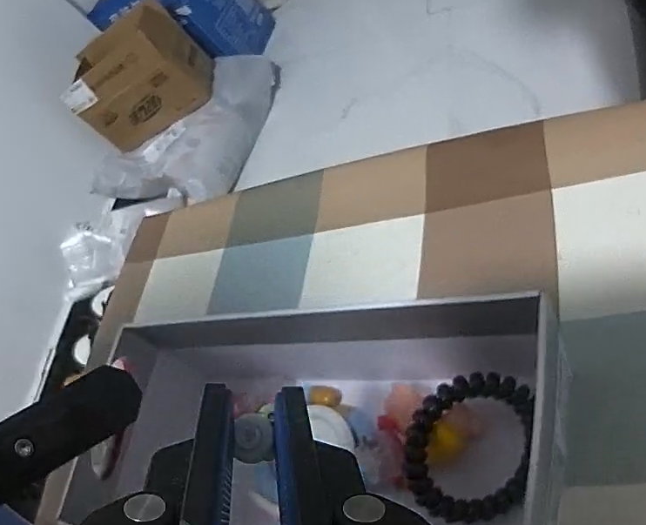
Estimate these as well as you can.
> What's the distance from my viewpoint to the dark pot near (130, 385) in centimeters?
This image doesn't seem to have a dark pot in it.
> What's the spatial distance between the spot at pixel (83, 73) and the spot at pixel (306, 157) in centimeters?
My estimate is 53.6 centimetres.
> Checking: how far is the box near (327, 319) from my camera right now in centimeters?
The box near (327, 319) sits about 17.9 centimetres away.
